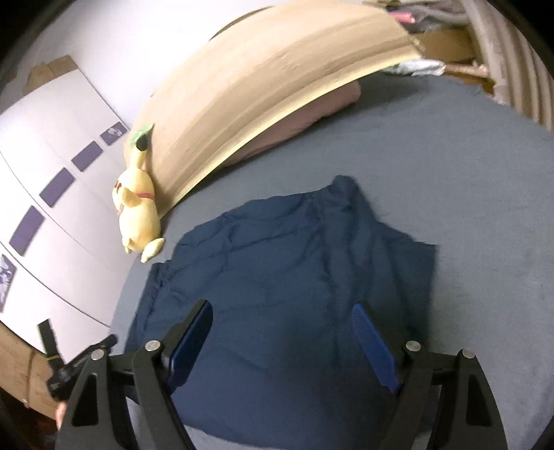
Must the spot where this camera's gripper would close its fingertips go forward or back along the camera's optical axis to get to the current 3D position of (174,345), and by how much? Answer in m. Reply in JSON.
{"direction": "back", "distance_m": 0.056}

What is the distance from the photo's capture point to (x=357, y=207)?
0.235 metres

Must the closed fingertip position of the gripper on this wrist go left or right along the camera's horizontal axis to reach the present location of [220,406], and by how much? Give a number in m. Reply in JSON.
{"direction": "left", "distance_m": 0.056}

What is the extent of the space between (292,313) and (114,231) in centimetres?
158.2

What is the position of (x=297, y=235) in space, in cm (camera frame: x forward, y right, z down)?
(24.7, 2.2, -0.7)

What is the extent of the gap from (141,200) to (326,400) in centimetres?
68.5

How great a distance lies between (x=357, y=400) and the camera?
113 mm

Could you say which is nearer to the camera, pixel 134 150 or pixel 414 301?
pixel 414 301

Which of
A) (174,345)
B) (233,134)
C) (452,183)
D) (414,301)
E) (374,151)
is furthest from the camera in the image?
(233,134)

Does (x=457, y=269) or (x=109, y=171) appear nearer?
(x=457, y=269)

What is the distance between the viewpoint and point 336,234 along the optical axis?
224 millimetres

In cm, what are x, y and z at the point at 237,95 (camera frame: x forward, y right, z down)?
(43.9, -10.4, -37.0)

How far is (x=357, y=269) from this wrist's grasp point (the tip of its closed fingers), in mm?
96

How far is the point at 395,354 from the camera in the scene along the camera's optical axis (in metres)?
0.065

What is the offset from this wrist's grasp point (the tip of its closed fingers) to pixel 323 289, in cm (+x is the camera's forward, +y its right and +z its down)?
(6.2, 4.0, 0.8)

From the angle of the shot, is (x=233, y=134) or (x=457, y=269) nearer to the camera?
(x=457, y=269)

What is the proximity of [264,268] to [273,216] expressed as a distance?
8.0 cm

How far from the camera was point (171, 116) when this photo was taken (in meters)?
0.524

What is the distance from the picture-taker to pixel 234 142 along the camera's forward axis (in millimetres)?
532

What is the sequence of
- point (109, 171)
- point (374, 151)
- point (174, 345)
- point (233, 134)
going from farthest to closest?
point (109, 171), point (233, 134), point (374, 151), point (174, 345)

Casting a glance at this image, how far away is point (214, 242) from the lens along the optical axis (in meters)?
0.301

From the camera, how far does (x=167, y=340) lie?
0.076 m

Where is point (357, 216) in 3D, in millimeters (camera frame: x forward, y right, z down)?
(227, 89, -28)

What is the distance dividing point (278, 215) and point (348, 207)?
0.092 meters

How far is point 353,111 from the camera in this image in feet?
1.594

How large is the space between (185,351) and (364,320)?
85 millimetres

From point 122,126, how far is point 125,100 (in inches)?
9.95
